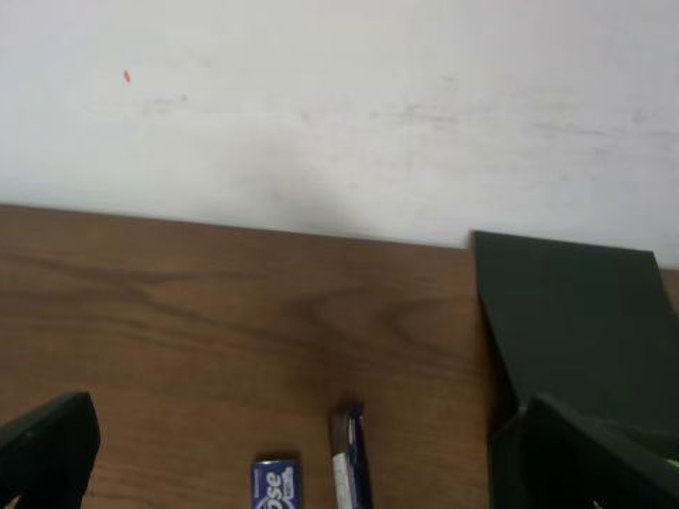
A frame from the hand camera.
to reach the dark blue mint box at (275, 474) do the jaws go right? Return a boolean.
false
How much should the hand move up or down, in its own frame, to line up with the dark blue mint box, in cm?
24.4 cm down
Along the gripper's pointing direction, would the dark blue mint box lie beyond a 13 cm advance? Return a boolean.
true
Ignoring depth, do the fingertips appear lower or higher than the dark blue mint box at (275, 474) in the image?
higher
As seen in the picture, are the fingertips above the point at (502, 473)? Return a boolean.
true
